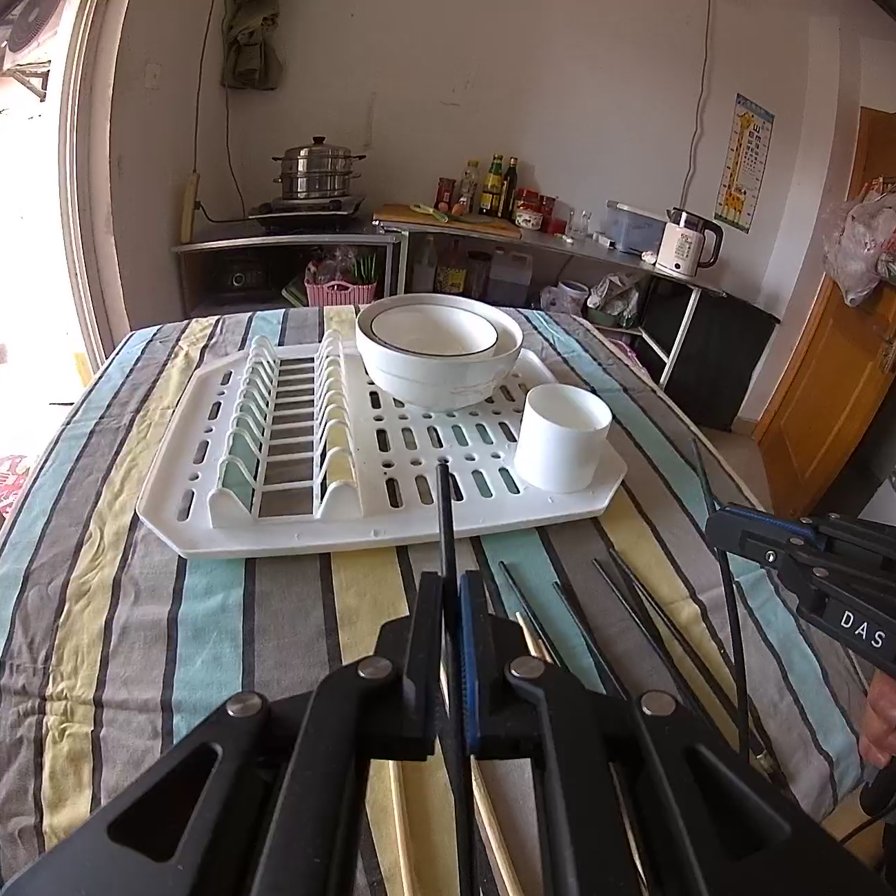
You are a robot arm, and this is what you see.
[request] Would cropping away the left half of this picture keep the kettle at (686,242) in view?
[reply] yes
[request] After turning the picture upside down, would the white cup at (563,438) end up nearer the top edge than the kettle at (686,242)?
[reply] yes
